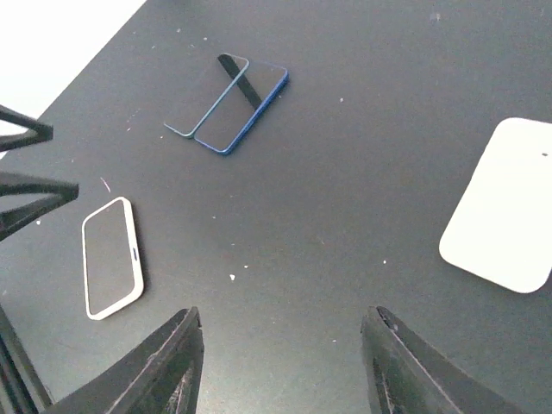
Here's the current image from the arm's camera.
- What is the Euclidean distance between the spot at pixel [444, 52] and the spot at pixel [428, 286] (inches)?
- They're about 10.8 inches apart.
- Judging from the image, how far is the spot at pixel [191, 319] from the spot at pixel [380, 54] (inches)?
- ~16.9 inches
- Depth-wise, how much farther is the spot at pixel [54, 94] than the spot at pixel [191, 319] (inches)?
- by 25.4 inches
- How much is the distance from the spot at pixel [54, 94] to the spot at pixel [228, 15] (inches)?
- I get 17.1 inches.
- How much further from the lens than the spot at pixel [380, 54] is the spot at pixel [228, 15] (inches)?
- Around 6.6 inches, I think.
